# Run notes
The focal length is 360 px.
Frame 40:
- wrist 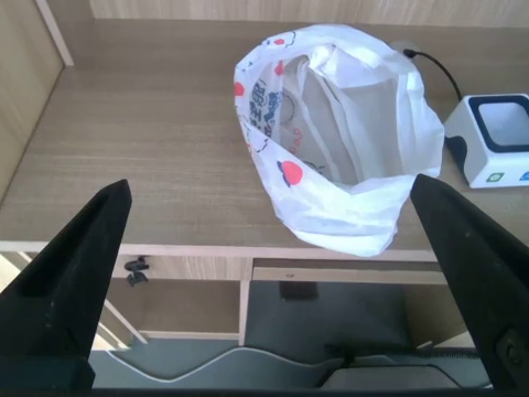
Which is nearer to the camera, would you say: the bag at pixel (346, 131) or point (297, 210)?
Point (297, 210) is closest.
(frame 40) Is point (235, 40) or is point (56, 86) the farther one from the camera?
Point (235, 40) is further away.
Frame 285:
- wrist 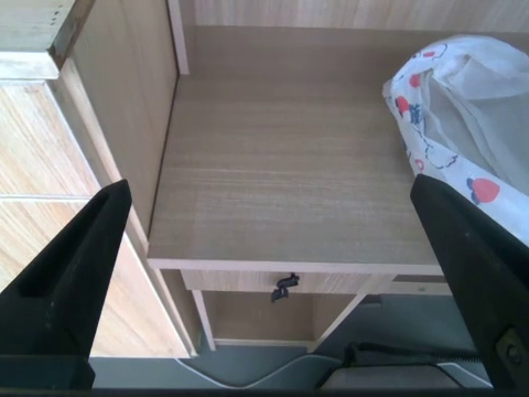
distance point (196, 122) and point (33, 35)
Close to 32.8 centimeters.
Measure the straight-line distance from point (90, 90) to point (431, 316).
Around 115.6 centimeters, point to point.
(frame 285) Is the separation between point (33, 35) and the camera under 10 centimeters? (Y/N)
N
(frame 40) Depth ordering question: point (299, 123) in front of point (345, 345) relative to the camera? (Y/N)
Y
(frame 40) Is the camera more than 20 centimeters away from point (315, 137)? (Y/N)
Y
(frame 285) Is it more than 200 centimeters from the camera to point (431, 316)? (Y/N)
N
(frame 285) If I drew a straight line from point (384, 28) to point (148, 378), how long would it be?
It comes to 98.8 centimeters.
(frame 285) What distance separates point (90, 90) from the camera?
Roughly 24.2 centimeters.
